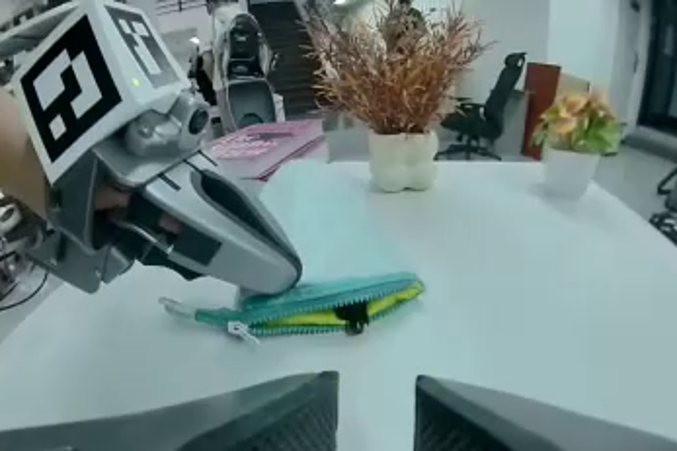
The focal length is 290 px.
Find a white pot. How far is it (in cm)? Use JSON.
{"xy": [400, 161], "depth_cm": 38.1}
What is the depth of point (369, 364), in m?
0.18
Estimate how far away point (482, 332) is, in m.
0.20
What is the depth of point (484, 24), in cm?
295.9
